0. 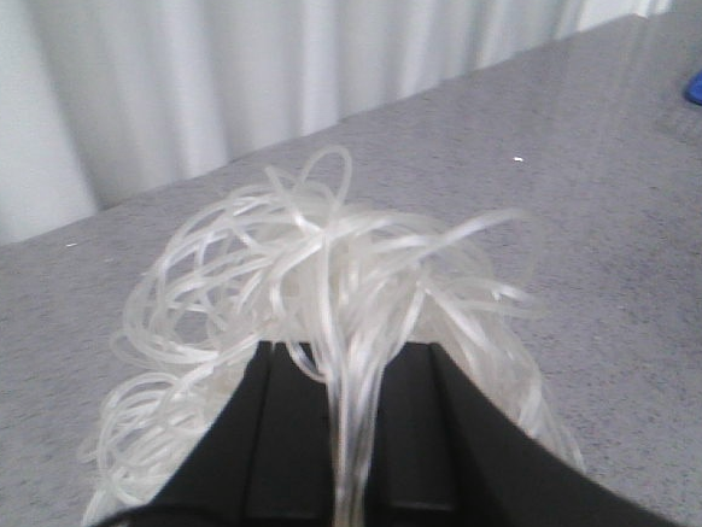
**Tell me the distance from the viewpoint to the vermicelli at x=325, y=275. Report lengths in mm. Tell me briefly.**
About 116 millimetres.

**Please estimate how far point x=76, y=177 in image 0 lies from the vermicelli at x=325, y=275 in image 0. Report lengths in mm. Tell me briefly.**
My estimate is 450 millimetres.

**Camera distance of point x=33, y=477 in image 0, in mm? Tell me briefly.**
That's 355 millimetres.

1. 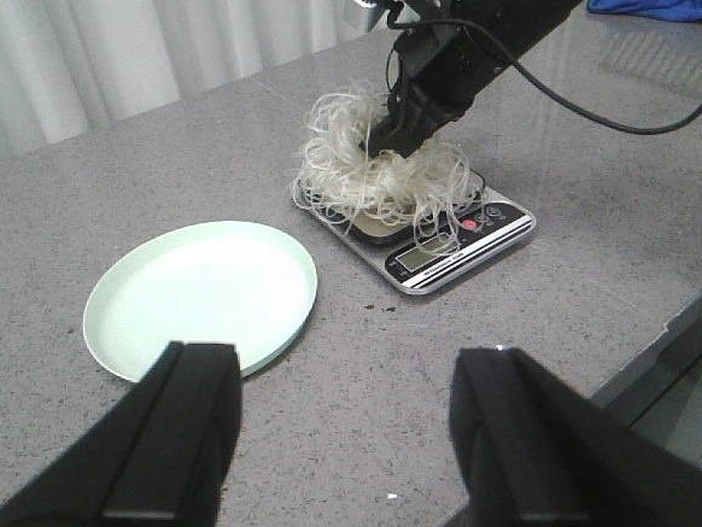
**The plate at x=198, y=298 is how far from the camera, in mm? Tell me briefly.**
Depth: 489 millimetres.

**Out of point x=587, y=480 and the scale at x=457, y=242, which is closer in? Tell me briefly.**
Point x=587, y=480 is nearer the lens.

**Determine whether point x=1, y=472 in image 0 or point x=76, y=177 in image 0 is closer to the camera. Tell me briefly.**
It looks like point x=1, y=472 in image 0 is nearer.

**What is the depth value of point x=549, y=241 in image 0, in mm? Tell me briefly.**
Maybe 505 millimetres.

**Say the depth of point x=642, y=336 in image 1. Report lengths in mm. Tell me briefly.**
433 millimetres or so.

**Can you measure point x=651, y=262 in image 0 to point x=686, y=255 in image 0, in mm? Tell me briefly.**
Straight line: 35 millimetres.

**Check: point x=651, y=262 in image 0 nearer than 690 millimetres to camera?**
Yes.

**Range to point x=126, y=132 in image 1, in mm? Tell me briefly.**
The depth is 737 millimetres.

